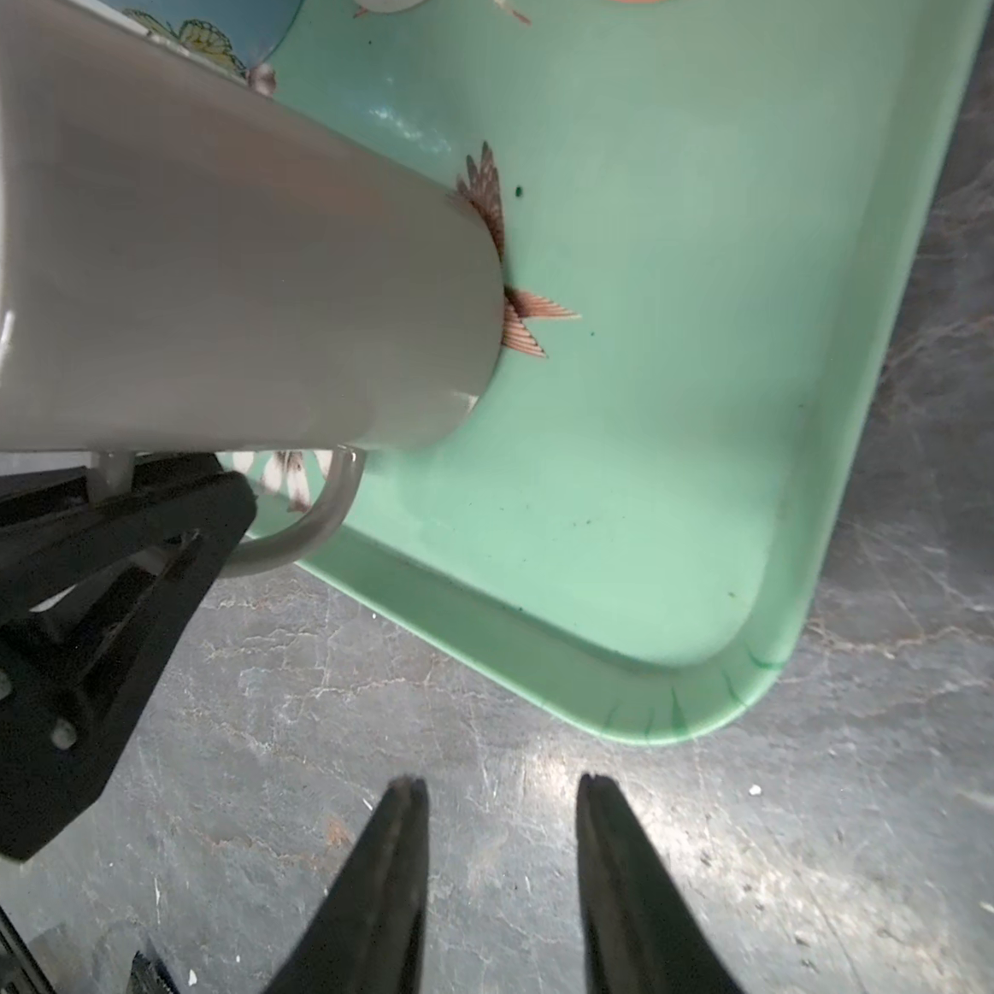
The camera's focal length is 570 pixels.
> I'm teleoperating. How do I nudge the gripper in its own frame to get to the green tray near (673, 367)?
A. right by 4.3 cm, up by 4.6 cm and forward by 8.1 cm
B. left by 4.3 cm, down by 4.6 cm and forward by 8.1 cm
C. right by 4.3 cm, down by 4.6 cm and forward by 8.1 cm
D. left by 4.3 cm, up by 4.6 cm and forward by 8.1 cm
A
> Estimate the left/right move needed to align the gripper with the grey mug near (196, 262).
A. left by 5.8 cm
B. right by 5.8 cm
A
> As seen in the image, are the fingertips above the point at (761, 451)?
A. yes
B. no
B
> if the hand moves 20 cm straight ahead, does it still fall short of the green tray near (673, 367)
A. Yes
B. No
B
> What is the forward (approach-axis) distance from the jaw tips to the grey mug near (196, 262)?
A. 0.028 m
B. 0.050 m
B
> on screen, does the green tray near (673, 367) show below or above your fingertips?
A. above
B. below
A
